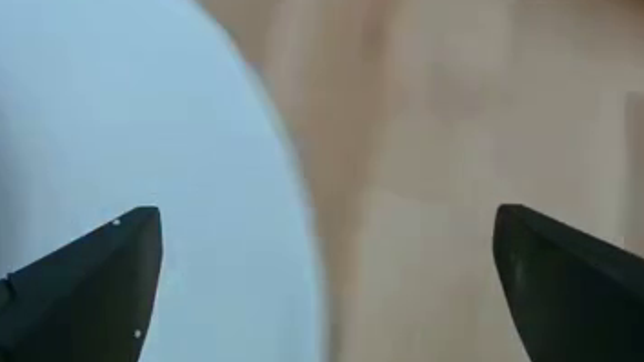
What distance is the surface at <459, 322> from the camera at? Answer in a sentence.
The distance between the lens and the surface at <459, 322> is 19.5 cm.
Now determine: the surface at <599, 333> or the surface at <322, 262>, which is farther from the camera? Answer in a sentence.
Measured from the camera, the farther of the surface at <599, 333> and the surface at <322, 262> is the surface at <322, 262>.
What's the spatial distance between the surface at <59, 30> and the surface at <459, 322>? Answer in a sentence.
Measured point to point, the surface at <59, 30> and the surface at <459, 322> are 17.8 cm apart.
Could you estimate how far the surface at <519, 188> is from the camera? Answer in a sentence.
As far as I can tell, the surface at <519, 188> is 20.8 cm from the camera.
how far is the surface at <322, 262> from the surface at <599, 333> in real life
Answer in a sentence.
In the real scene, the surface at <599, 333> and the surface at <322, 262> are separated by 12.2 cm, point to point.
